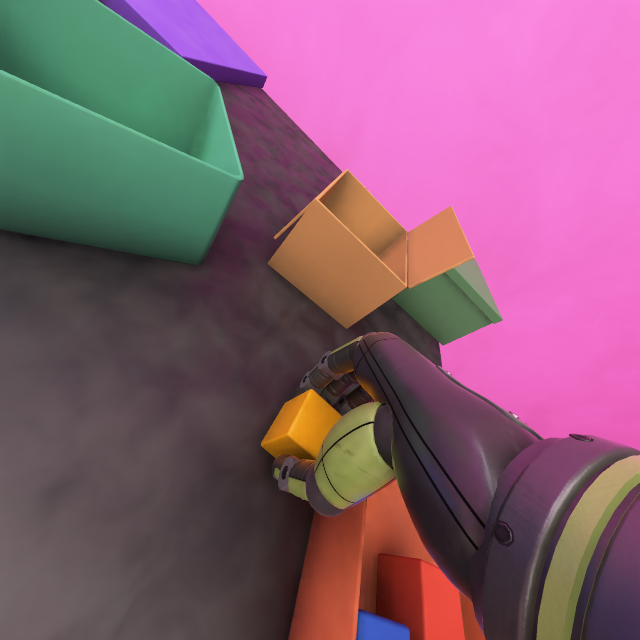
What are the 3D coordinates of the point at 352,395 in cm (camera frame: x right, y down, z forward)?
(2.6, 5.9, 19.3)

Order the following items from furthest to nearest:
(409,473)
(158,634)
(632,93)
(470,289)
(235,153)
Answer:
1. (632,93)
2. (470,289)
3. (235,153)
4. (158,634)
5. (409,473)

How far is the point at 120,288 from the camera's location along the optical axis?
0.166 metres

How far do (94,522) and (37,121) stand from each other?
0.586 feet

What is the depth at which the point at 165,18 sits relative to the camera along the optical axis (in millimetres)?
365

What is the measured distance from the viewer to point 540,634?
0.133 ft

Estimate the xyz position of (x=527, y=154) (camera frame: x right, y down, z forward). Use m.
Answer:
(0.591, -0.472, 0.701)

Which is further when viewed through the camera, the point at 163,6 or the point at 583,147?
the point at 583,147

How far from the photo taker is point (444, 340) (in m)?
0.449

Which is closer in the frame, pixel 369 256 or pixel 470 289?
pixel 369 256

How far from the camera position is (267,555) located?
143 millimetres

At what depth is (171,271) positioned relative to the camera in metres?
0.195

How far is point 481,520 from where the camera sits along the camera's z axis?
0.180 feet

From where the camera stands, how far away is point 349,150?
31.78 inches

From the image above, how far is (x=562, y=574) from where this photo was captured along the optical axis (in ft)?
0.134

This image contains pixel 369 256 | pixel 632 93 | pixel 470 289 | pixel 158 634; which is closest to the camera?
pixel 158 634

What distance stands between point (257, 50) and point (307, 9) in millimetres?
168

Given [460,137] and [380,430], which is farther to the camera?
[460,137]

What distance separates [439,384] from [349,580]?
115mm

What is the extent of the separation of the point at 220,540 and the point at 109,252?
0.643ft

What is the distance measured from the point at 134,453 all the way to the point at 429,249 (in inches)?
11.73

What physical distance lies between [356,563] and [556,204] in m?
1.060

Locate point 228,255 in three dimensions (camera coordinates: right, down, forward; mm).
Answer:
(-90, -63, 241)
